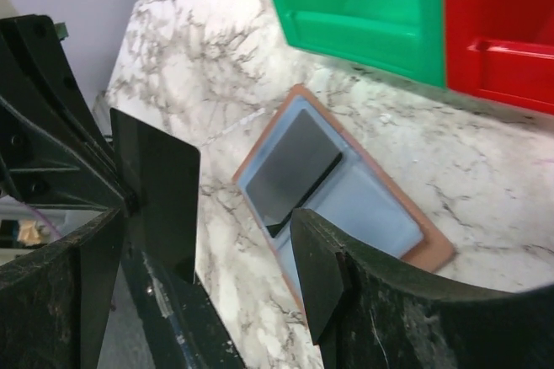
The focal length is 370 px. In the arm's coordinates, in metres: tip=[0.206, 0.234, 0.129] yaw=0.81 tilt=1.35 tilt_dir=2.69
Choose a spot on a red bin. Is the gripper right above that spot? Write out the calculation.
Red bin: pixel (511, 2)
Spot straight below the gripper: (372, 236)
Offset right in the image ≈ 0.099 m
Offset up in the image ≈ 0.075 m
Image right, in the arm's axes = (cos(yaw), sin(yaw)) = (cos(0.81), sin(0.81)) = (0.689, 0.724)
Image up, in the arm's axes = (-sin(yaw), cos(yaw)) = (-0.724, 0.689)
Move = offset right * image right + offset up * image up = 0.099 * (0.689, 0.724) + 0.075 * (-0.724, 0.689) = (0.014, 0.123) m
Target = tip + move = (0.206, 0.234) + (0.014, 0.123) = (0.220, 0.357) m
Distance to move = sqrt(0.014^2 + 0.123^2) = 0.124 m
Lined up (within 0.02 m)? 0.124 >= 0.02, so no
